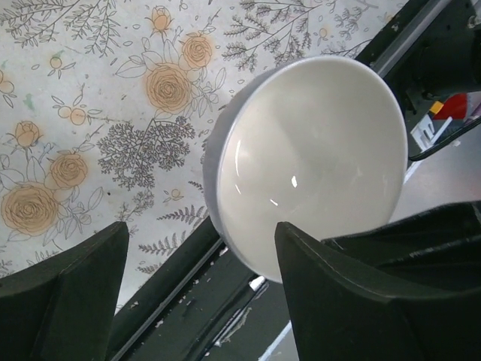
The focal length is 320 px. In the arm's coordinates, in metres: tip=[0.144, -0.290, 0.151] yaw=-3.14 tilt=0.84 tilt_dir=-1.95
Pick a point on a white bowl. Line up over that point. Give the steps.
White bowl: at (307, 154)
Going straight down, the gripper lands at: (143, 189)
Error right in the image ≈ 0.078 m
Error up in the image ≈ 0.032 m
Image right, in the arm's axes = (cos(yaw), sin(yaw)) = (cos(-3.14), sin(-3.14)) = (-1.000, -0.002)
Image up, in the arm's axes = (-sin(yaw), cos(yaw)) = (0.002, -1.000)
Move = error right × image right + error up × image up = 0.078 × (-1.000, -0.002) + 0.032 × (0.002, -1.000) = (-0.078, -0.032) m
Goal = tip + move = (0.144, -0.290) + (-0.078, -0.032) = (0.066, -0.322) m
Distance to move = √((-0.078)² + (-0.032)²) = 0.084 m
Lined up to begin with (within 0.02 m)? 0.084 ≥ 0.02, so no
